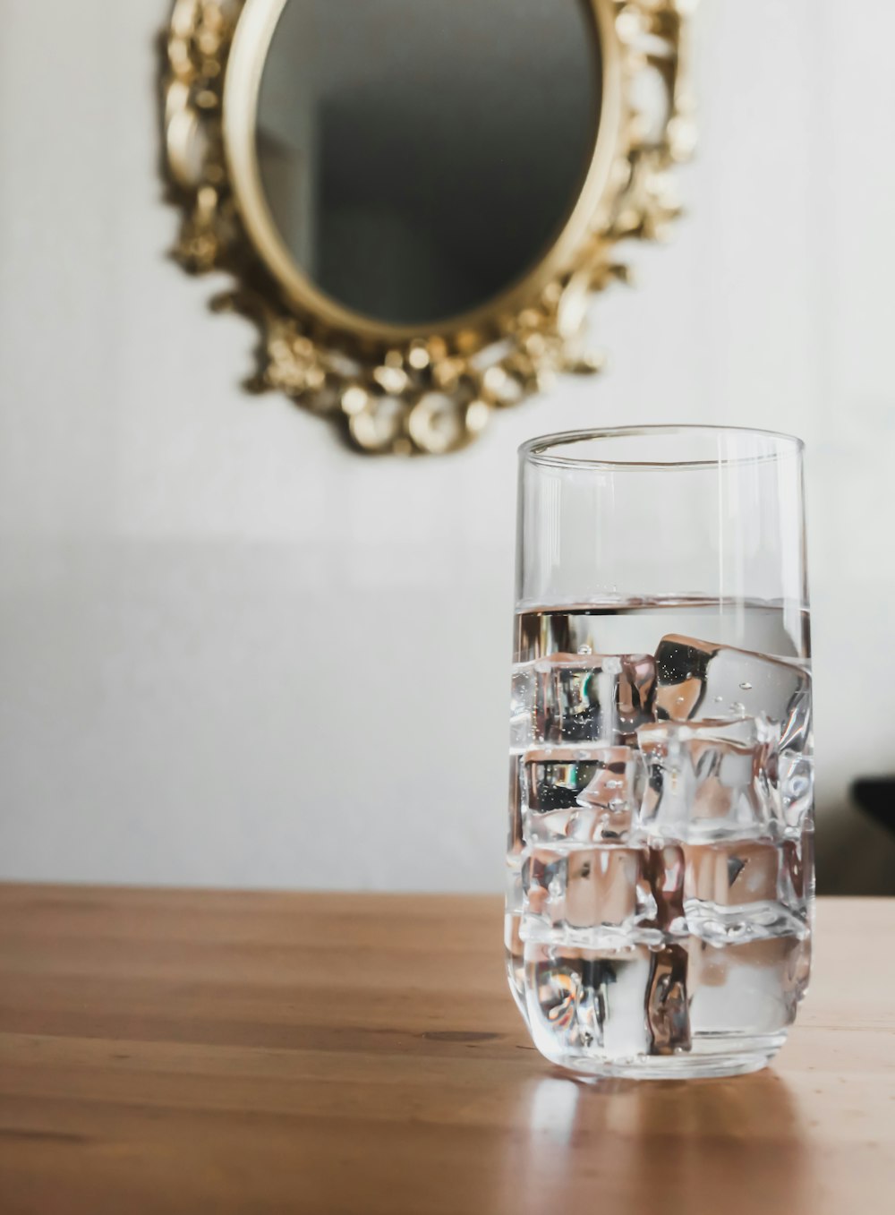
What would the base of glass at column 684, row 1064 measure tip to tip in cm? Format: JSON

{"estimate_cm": 4.9}

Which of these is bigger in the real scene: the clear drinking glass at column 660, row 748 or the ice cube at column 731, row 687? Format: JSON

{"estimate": "clear drinking glass"}

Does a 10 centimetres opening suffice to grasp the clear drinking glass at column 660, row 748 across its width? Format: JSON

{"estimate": true}

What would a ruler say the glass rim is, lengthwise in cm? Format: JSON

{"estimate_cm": 6.4}

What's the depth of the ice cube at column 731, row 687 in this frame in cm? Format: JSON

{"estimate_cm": 38.7}

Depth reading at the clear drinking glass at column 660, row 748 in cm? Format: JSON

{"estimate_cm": 38.4}

